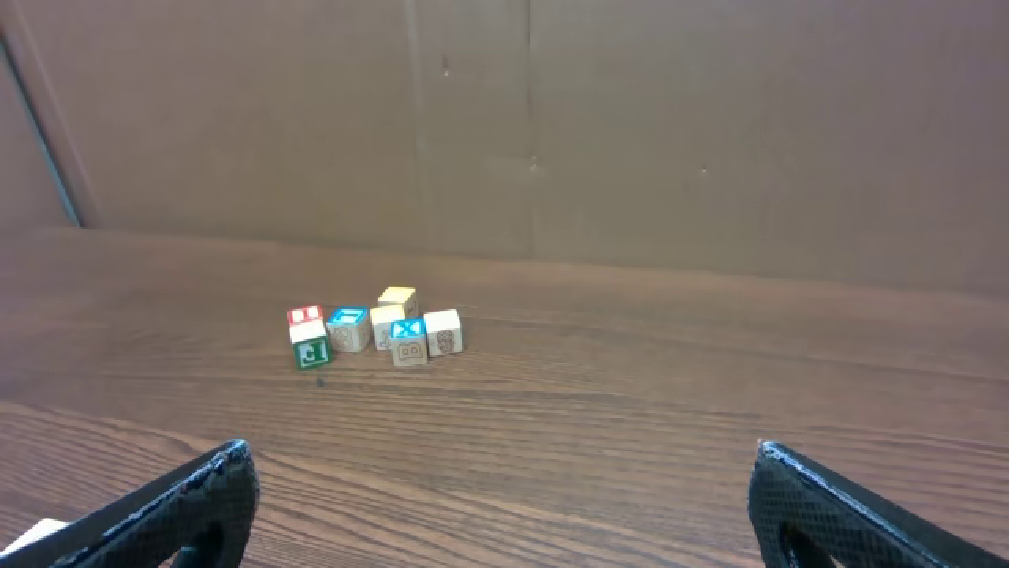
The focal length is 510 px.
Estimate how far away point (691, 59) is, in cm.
51.0
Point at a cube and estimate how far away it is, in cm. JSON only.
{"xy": [407, 340], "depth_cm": 44.0}
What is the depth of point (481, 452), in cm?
35.4
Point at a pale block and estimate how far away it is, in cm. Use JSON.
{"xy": [398, 294], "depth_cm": 51.3}
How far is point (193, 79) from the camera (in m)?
0.706
